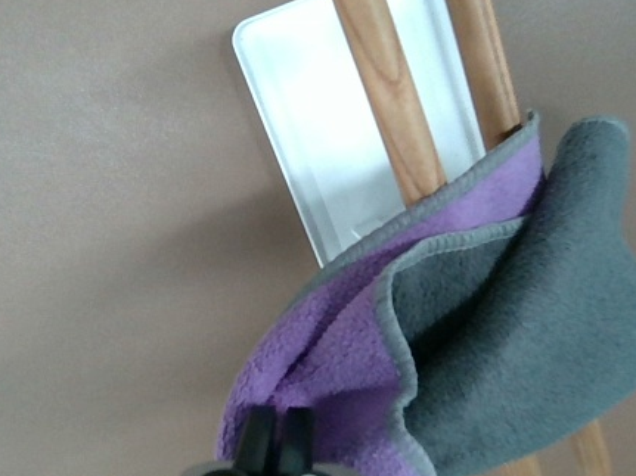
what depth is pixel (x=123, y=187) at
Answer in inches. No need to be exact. 11 inches
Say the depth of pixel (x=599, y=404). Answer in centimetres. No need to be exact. 19 centimetres
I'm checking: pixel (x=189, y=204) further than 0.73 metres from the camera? no
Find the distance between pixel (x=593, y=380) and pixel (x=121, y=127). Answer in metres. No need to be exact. 0.23 metres
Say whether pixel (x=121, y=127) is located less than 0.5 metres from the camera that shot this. yes
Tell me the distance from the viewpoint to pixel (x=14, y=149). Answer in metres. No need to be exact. 0.28 metres
